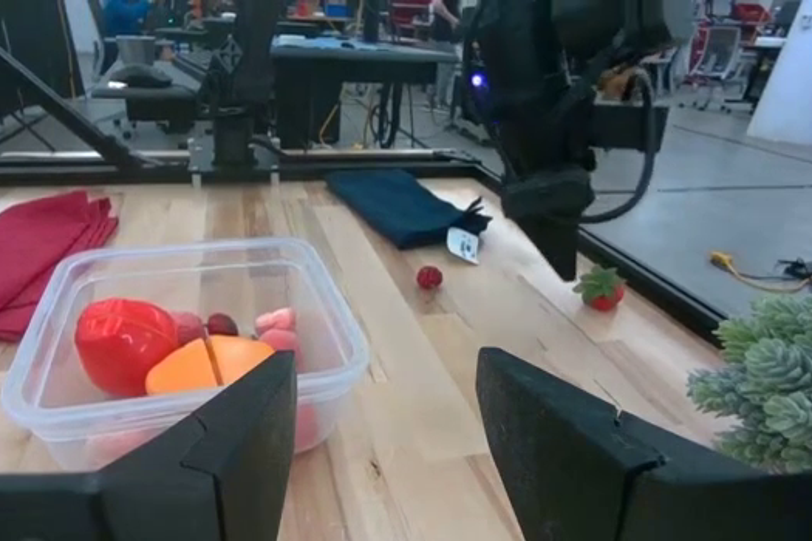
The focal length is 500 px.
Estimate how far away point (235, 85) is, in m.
0.631
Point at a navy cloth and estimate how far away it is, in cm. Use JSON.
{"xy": [385, 195], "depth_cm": 63.6}
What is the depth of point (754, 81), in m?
4.516
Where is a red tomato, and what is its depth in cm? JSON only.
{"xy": [127, 330], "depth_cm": 29.0}
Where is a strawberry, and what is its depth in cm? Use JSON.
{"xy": [602, 285], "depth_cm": 43.7}
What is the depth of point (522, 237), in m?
0.579
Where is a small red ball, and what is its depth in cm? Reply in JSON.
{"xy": [429, 275], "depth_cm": 45.5}
